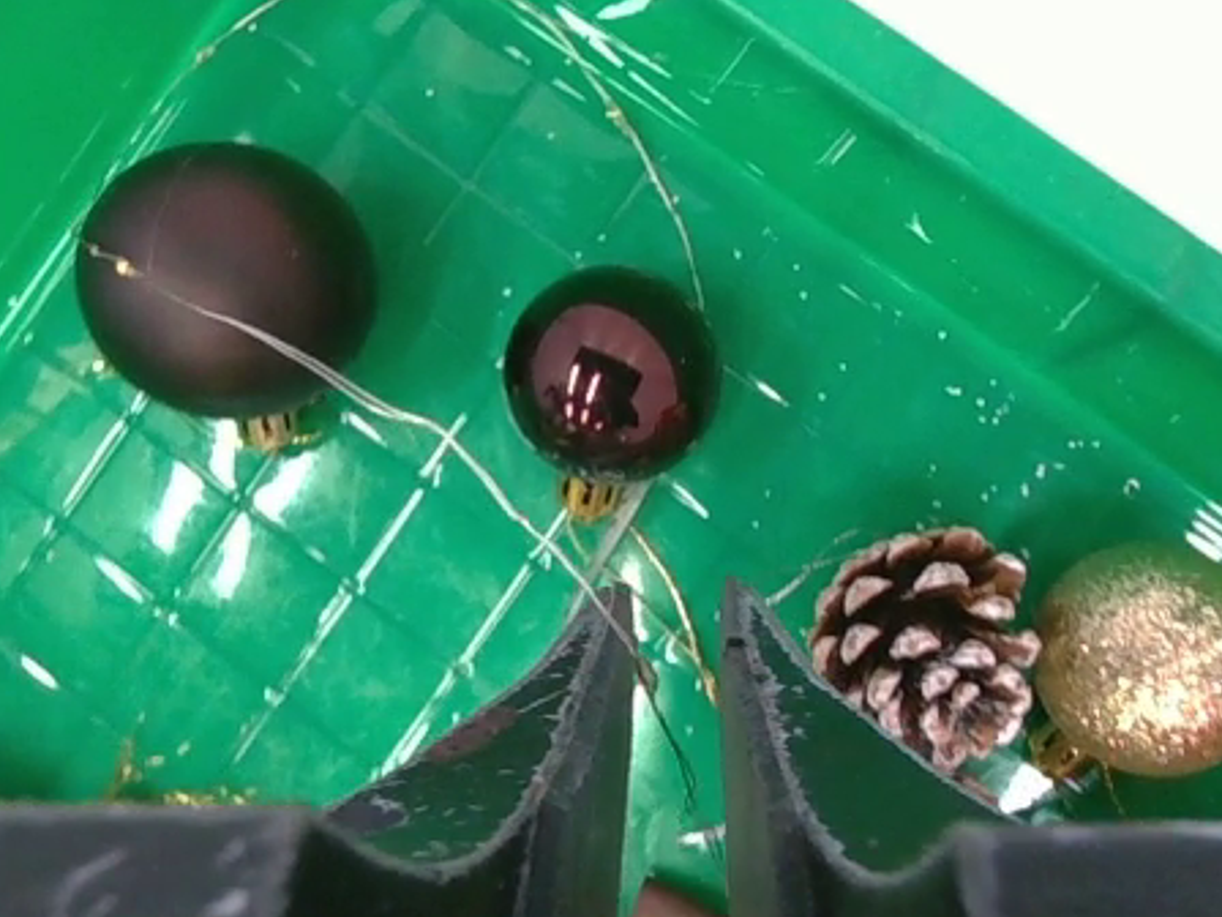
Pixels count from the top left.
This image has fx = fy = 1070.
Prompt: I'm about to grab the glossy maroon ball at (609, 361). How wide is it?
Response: ~1.4 in.

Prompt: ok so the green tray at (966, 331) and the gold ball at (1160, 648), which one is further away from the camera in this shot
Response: The green tray.

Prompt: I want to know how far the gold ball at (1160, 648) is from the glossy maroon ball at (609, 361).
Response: ~3.8 in.

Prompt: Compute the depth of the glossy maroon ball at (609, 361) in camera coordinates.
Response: ~6.8 in.

